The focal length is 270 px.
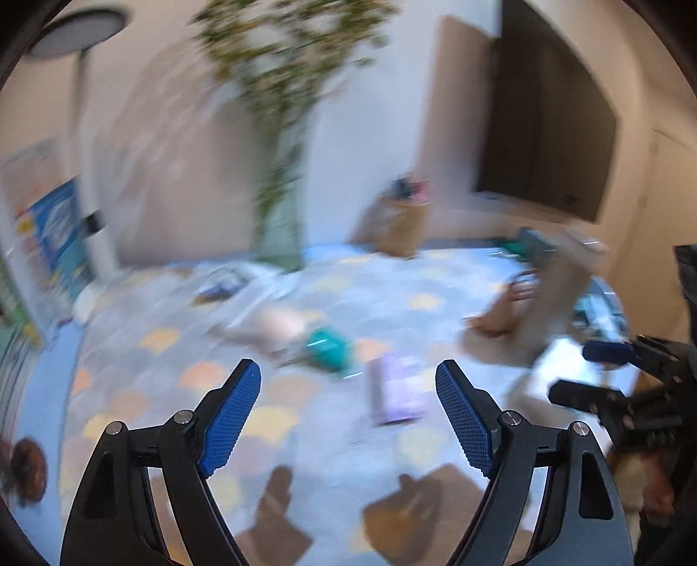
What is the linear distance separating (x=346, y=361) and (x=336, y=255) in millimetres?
268

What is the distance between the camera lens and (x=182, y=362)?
0.870 ft

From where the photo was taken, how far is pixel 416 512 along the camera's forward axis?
166 millimetres

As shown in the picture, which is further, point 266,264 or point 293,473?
point 266,264

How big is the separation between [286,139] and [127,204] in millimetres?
308

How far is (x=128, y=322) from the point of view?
286 millimetres

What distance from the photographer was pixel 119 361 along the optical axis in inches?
9.36

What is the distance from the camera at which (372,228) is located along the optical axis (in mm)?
560

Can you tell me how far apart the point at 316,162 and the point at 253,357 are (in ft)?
1.123

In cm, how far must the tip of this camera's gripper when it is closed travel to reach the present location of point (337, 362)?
15.3

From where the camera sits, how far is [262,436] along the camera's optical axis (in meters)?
0.216

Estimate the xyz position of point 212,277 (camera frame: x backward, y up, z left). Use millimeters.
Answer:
(-336, 19, 182)

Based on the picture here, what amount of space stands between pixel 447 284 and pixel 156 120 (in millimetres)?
580

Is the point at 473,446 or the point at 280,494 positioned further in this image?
the point at 280,494

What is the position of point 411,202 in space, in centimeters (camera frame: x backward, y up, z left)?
(-46.0, 16.1, -12.1)

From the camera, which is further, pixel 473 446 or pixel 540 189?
pixel 540 189

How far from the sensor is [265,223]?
0.415m

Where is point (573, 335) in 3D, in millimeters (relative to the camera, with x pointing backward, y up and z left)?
(-289, -67, -343)

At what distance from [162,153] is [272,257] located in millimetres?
274

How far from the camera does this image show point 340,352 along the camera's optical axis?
0.922ft

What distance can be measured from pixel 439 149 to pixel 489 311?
1.192ft

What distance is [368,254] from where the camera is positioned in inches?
20.62

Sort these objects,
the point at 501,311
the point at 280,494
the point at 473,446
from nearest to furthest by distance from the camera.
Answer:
the point at 473,446, the point at 280,494, the point at 501,311

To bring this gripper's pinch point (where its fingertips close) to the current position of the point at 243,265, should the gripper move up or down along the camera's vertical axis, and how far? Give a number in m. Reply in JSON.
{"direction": "up", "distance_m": 0.070}

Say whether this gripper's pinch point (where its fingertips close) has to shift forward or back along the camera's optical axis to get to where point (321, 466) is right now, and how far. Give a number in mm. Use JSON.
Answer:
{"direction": "forward", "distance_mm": 69}

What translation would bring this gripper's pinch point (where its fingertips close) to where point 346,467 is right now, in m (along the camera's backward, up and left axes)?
(-0.071, -0.122, -0.001)

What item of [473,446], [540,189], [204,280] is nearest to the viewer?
[473,446]
